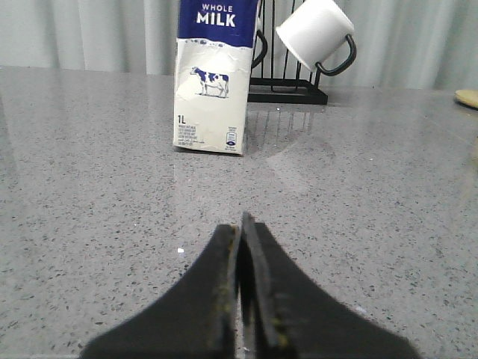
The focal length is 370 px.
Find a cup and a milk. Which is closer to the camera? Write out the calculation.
Cup: at (317, 28), depth ≈ 53.0 cm
Milk: at (216, 31), depth ≈ 33.8 cm
Comparison: 33.8 < 53.0
Closer: milk
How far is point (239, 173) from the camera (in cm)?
35.0
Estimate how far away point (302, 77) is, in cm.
78.8
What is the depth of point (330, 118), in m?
0.54
